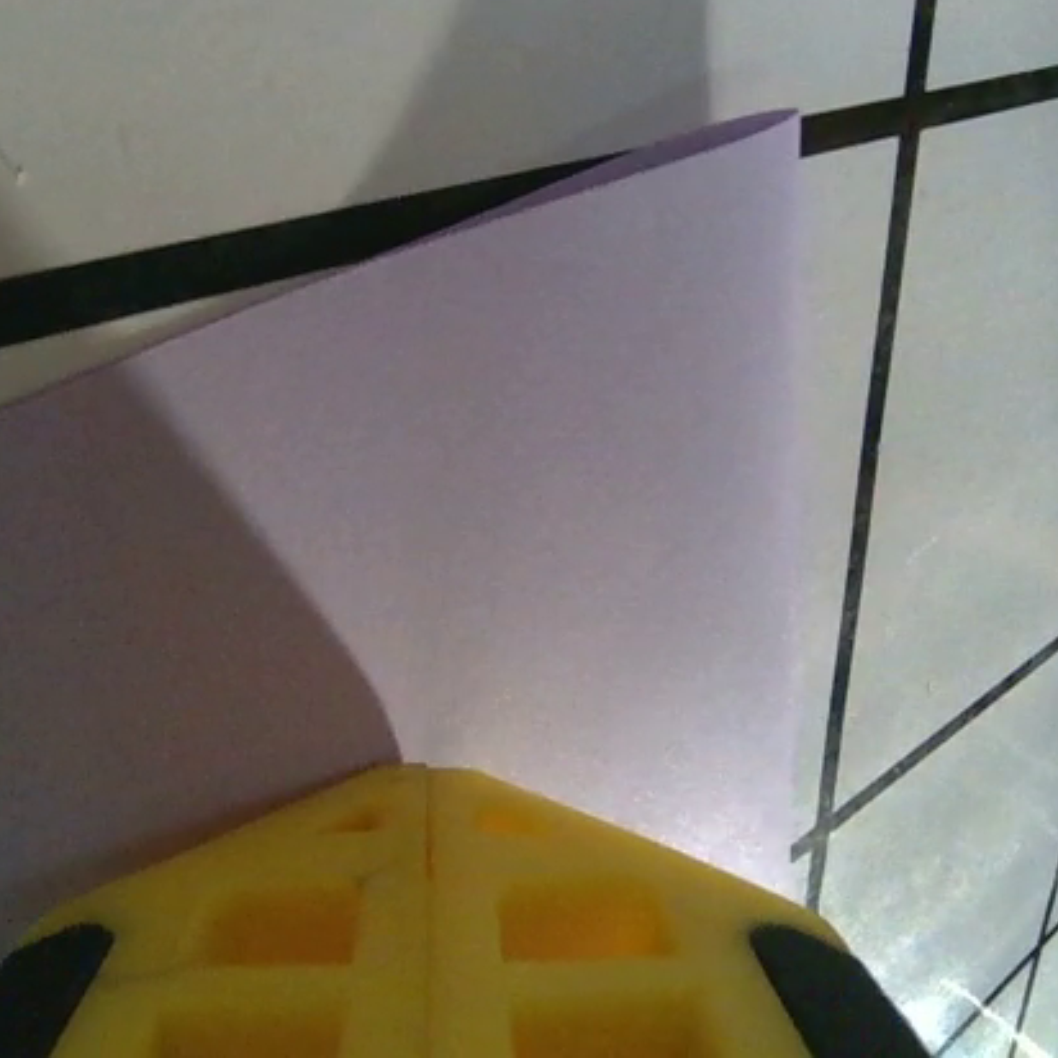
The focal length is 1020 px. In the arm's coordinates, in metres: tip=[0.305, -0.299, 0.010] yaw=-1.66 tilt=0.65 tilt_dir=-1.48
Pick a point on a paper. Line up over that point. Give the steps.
Paper: pixel (450, 504)
Going straight down, the gripper lands at: (414, 813)
Gap right in the image ≈ 0.003 m
Gap up in the image ≈ 0.030 m
Image right, in the arm's axes = (cos(yaw), sin(yaw)) = (cos(-1.66), sin(-1.66)) = (-0.089, -0.996)
Image up, in the arm's axes = (-sin(yaw), cos(yaw)) = (0.996, -0.089)
Move = gap right × image right + gap up × image up = 0.003 × (-0.089, -0.996) + 0.030 × (0.996, -0.089) = (0.030, -0.006) m
Target = tip + move = (0.305, -0.299) + (0.030, -0.006) = (0.335, -0.305) m
Distance to move = √(0.030² + (-0.006)²) = 0.031 m
Already lined up (within 0.02 m)? 0.031 ≥ 0.02, so no
